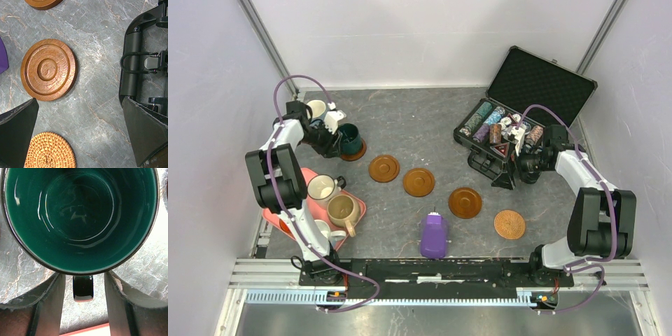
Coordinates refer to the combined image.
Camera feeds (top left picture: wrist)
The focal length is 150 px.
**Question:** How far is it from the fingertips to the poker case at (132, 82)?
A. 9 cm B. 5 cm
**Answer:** A

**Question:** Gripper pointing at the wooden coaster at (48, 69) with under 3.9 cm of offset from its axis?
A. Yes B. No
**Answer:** B

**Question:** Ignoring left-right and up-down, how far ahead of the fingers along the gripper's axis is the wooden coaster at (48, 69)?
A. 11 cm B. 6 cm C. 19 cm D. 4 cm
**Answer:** A

